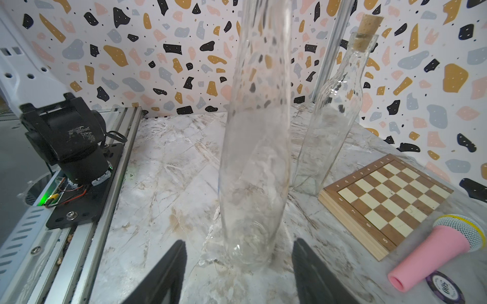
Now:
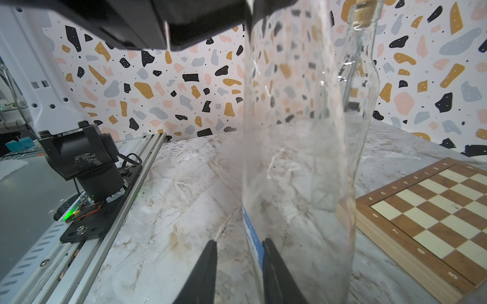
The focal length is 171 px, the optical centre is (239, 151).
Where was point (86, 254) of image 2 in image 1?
[83, 238]
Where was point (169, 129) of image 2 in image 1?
[145, 103]
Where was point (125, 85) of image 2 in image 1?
[92, 47]
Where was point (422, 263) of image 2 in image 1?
[368, 233]
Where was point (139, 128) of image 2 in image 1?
[109, 99]
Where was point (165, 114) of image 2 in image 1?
[141, 86]
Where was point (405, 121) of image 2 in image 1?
[363, 118]
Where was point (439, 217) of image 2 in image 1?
[380, 200]
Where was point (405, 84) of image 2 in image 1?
[369, 86]
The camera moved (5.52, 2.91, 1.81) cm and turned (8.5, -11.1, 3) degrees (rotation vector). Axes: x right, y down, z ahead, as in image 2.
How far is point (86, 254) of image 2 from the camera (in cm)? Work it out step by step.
Same point in image 1: (83, 238)
Lens distortion: small, but non-square pixels can throw off triangulation
Depth ≈ 26.0 cm
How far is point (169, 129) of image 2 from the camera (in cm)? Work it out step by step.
Same point in image 1: (145, 103)
Lens distortion: small
Without the rotation = (145, 103) rotated by (-8.5, 11.1, -3) degrees = (185, 136)
Parallax in x = 185 - 169 = 16 px
Pixels from centre = 185 - 239 = -54 px
Depth = (focal length × move right - pixels from centre × move ahead) / parallax = (171 × 5.52 - (-54) × 1.81) / 16 = (943.92 - (-97.74)) / 16 = 1041.66 / 16 = 65.1 cm
